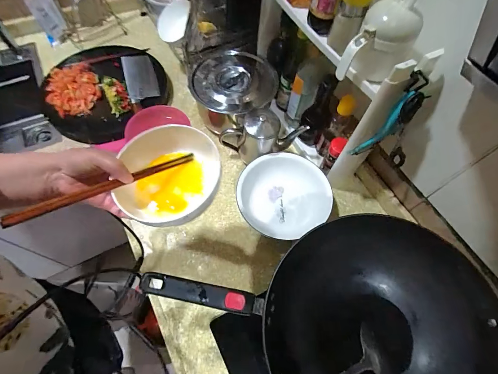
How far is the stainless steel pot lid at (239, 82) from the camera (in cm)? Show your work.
Edge pixels: (188, 82), (278, 82)
True size across the view ≈ 23.0 cm
Size in pixels = 278 − 188 = 90 px
Focal length ≈ 280 px
Depth = focal length × true size / size in pixels = 280 × 23.0 / 90 = 71.6 cm
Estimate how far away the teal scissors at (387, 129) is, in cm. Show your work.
Edge pixels: (416, 90), (355, 155)
True size across the view ≈ 15.8 cm
Size in pixels = √((416 − 355)² + (155 − 90)²) = 89 px
Depth = focal length × true size / size in pixels = 280 × 15.8 / 89 = 49.7 cm
